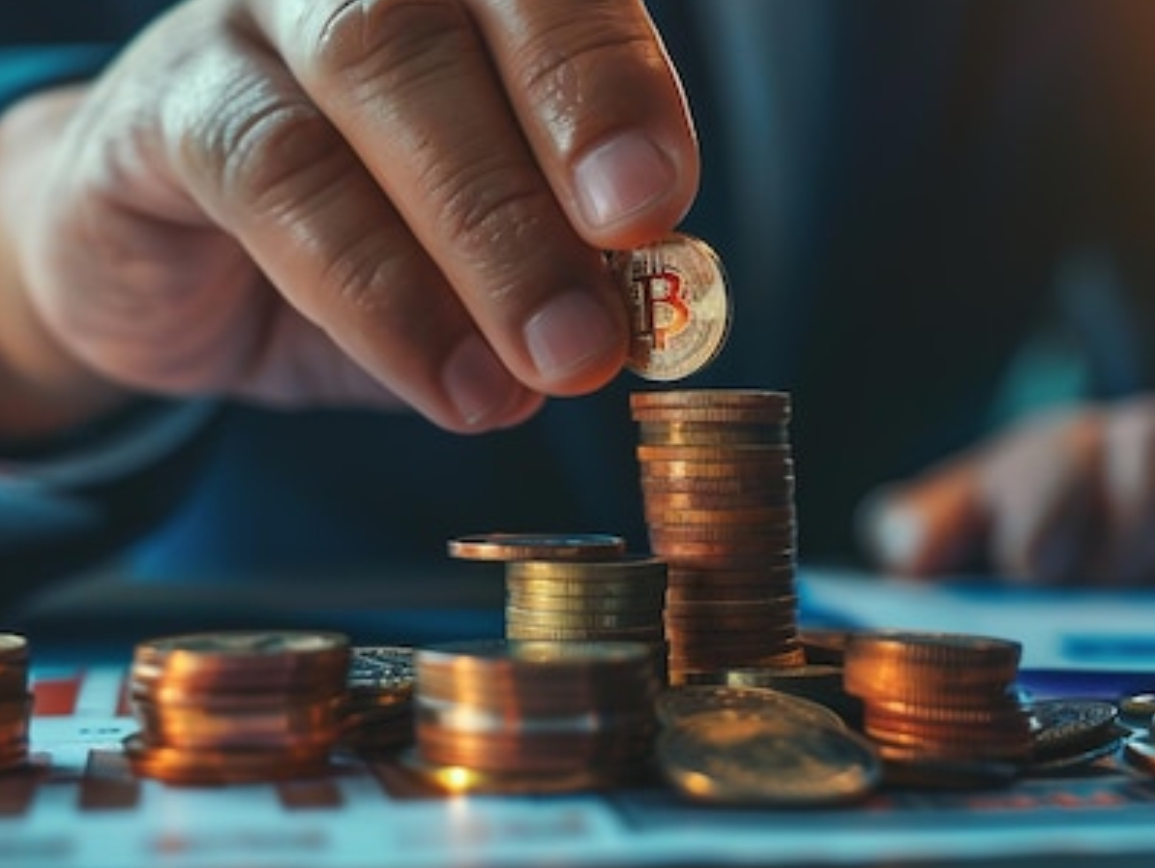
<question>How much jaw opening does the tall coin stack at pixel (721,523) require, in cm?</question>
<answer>2.1 cm</answer>
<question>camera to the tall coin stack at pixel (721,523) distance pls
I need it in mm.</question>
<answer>322 mm</answer>
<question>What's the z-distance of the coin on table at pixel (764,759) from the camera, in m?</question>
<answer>0.262 m</answer>
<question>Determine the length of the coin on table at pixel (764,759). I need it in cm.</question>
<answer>2.6 cm</answer>
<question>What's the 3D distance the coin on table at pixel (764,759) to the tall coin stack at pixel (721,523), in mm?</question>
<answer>65 mm</answer>
